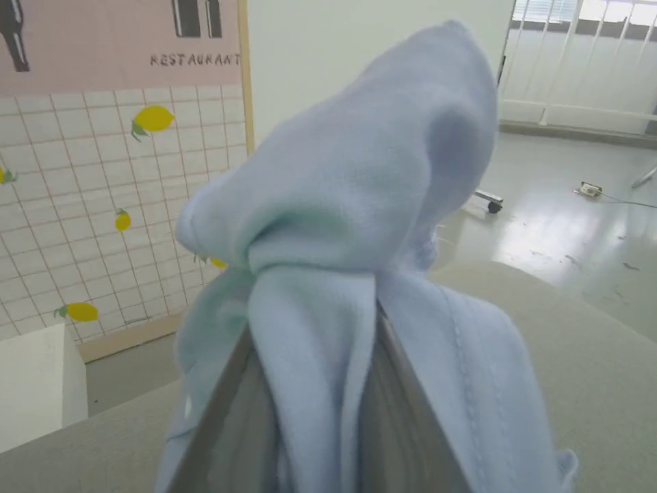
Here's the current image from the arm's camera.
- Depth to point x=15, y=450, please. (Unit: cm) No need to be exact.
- 30 centimeters
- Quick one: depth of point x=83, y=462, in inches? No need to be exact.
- 12 inches
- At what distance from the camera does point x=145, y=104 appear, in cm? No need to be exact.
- 61 centimeters
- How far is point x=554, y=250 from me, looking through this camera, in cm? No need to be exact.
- 143 centimeters
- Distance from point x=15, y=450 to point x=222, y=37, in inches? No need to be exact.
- 28 inches
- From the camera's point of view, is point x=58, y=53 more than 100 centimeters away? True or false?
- false
